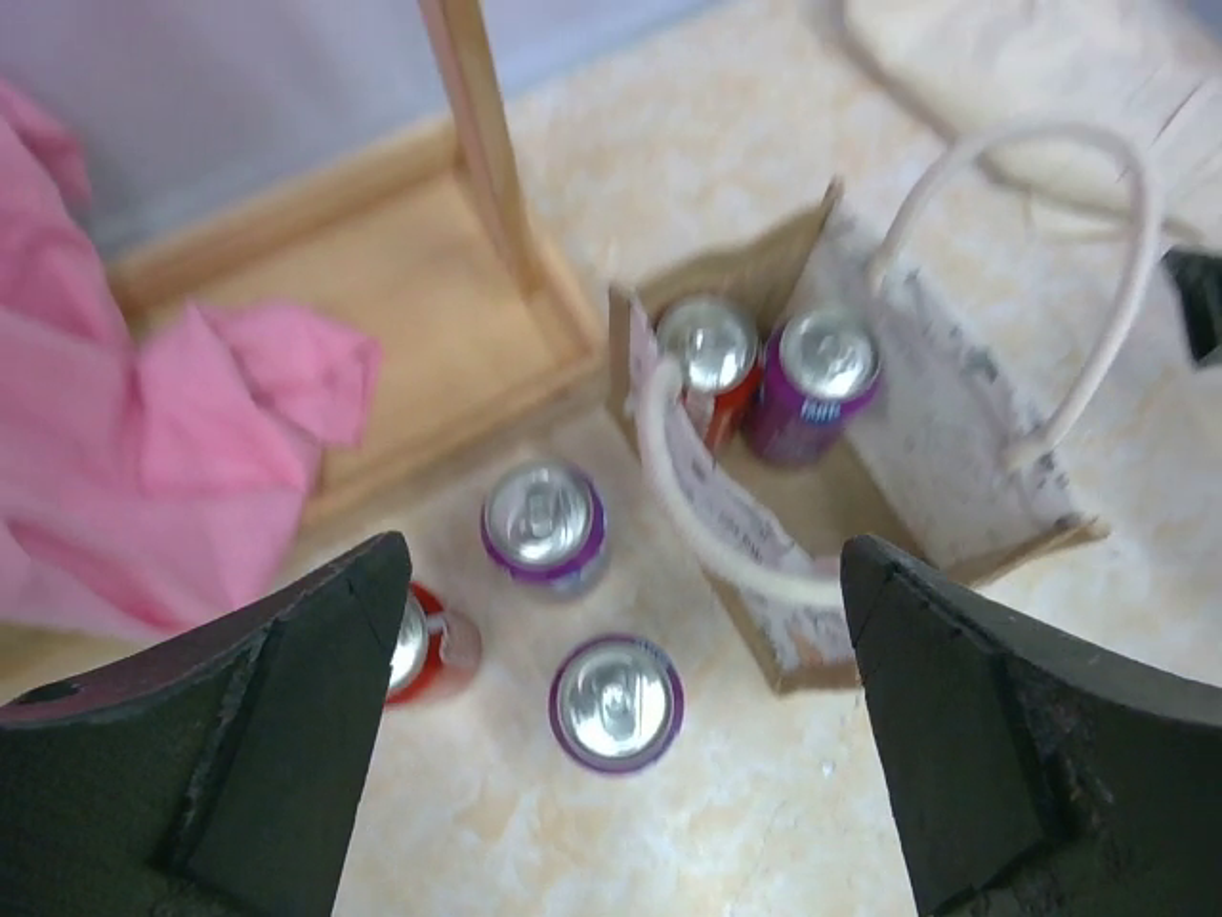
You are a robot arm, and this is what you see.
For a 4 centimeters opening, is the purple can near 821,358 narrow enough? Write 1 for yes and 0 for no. 0
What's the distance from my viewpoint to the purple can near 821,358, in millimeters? Approximately 396 millimeters
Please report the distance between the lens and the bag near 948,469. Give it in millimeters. Approximately 416 millimeters
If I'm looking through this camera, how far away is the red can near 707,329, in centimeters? Approximately 39.9 centimeters
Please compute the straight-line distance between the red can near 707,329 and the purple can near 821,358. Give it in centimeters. Approximately 6.3 centimeters
